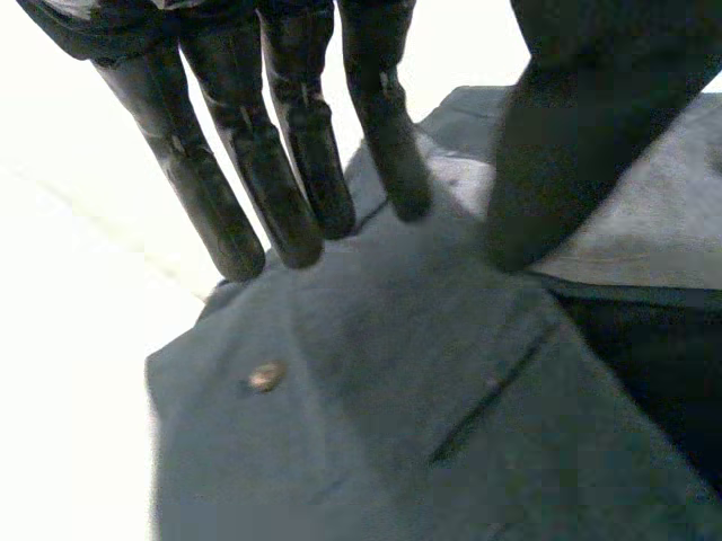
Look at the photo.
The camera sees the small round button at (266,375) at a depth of 7.8 in.
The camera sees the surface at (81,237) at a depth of 17.0 in.
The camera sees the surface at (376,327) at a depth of 7.1 in.
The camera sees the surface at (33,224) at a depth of 15.8 in.
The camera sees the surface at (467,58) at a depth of 20.4 in.
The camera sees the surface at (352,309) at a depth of 7.7 in.
